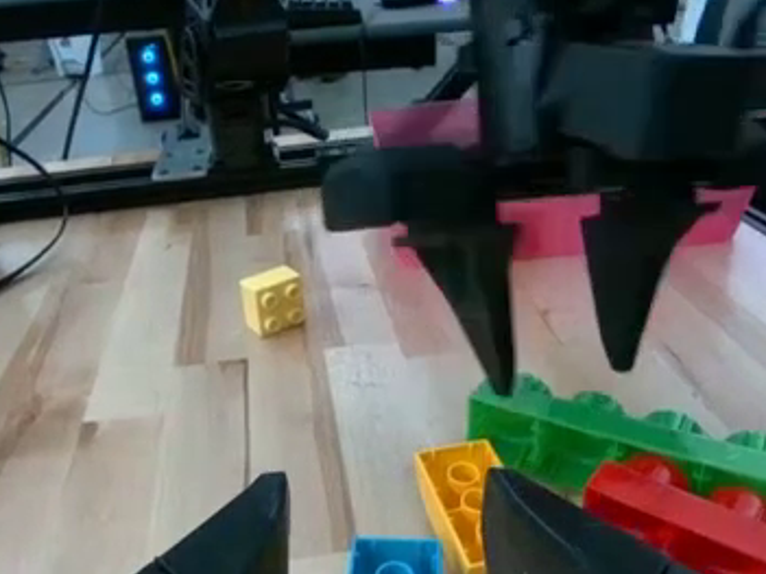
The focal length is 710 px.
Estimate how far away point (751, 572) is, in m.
0.230
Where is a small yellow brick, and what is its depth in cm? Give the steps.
Pixel: (273, 300)
Endpoints: (266, 271), (281, 332)
Span in the image = sqrt((281 - 266)**2 + (332 - 271)**2) = 63 px
Physical span ~ 3.8 cm
Depth = focal length * physical span / span in the image = 710 * 3.8 / 63 = 42.8 cm
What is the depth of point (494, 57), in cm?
26.9
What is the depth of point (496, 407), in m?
0.296
